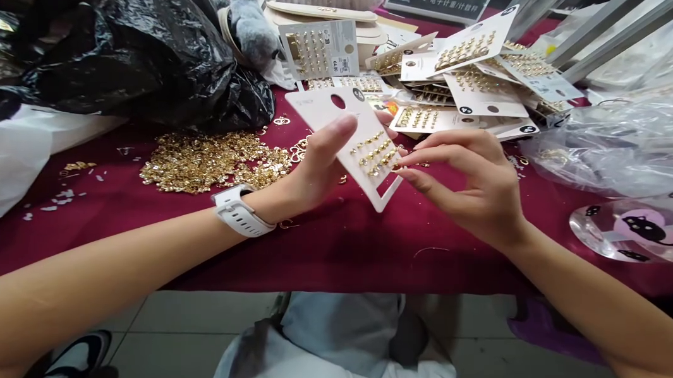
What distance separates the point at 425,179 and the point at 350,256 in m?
0.12

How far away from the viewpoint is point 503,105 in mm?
212

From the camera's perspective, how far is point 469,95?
0.22 metres

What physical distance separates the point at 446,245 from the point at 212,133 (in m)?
0.30

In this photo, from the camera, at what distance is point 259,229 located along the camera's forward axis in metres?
0.15

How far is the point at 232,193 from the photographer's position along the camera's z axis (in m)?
0.15

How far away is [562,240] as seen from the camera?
0.22 m

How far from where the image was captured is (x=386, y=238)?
202 millimetres

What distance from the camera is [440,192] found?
137mm

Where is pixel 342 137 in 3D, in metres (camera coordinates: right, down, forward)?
(0.003, -0.035, 0.097)

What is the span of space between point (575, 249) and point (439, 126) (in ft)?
0.80

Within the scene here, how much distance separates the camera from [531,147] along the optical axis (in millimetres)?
268

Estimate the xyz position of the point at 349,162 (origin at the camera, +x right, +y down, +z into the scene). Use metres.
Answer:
(0.008, -0.022, 0.119)

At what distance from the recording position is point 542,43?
34.5cm

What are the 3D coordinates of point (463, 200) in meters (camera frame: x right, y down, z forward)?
(0.087, 0.010, 0.133)
